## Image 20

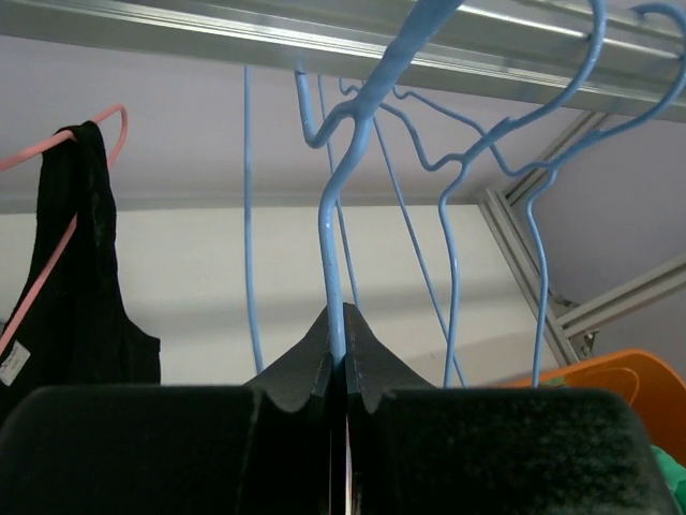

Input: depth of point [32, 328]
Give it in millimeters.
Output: It's 250 millimetres away.
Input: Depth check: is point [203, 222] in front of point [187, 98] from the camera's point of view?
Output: no
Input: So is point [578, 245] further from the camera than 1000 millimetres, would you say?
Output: no
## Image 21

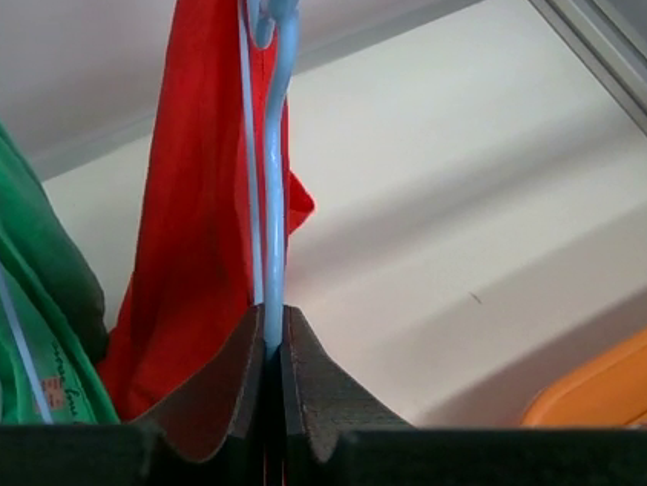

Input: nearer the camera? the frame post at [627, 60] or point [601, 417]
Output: Point [601, 417], I think.
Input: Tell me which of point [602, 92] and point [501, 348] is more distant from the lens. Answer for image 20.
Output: Point [501, 348] is the more distant one.
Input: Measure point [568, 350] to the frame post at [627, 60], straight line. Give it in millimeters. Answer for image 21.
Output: Just about 303 millimetres.
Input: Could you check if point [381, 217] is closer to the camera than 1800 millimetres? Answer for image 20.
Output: yes
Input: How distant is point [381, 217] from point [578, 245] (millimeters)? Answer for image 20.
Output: Roughly 385 millimetres in a straight line.
